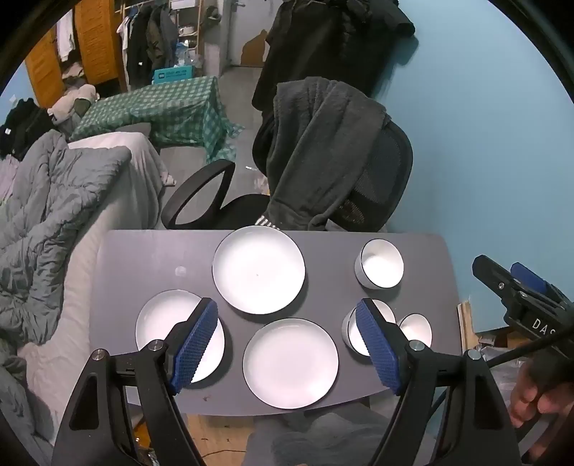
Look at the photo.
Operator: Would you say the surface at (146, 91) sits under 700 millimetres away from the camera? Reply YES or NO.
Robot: NO
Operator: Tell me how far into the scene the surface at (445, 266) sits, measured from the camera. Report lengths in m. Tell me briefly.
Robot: Looking through the camera, the surface at (445, 266) is about 0.522 metres away.
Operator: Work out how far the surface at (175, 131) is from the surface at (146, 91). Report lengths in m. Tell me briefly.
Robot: Measured in 3D, the distance from the surface at (175, 131) to the surface at (146, 91) is 0.467 metres.
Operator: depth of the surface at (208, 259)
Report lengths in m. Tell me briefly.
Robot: Along the camera's viewing axis, the surface at (208, 259) is 0.417 metres out.
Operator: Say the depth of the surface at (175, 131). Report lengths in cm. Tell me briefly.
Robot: Relative to the camera, the surface at (175, 131) sits at a depth of 124.2 centimetres.
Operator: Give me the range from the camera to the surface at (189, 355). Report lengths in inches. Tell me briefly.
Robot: From the lens, the surface at (189, 355) is about 3.0 inches away.
